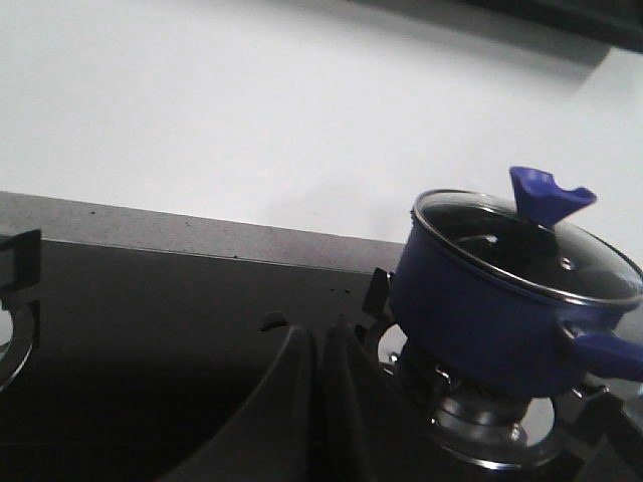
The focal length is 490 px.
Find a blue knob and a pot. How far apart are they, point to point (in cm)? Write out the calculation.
Blue knob: at (548, 194), depth ≈ 33.2 cm
Pot: at (492, 302), depth ≈ 31.5 cm
Offset across the image ≈ 8.1 cm
Depth offset = 33.2 - 31.5 = 1.7 cm
Total distance = √(offset across the image² + depth offset²) = √(8.1² + 1.7²) = 8.3 cm
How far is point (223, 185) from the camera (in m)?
0.580
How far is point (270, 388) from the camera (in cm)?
7.7
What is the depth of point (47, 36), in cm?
47.2
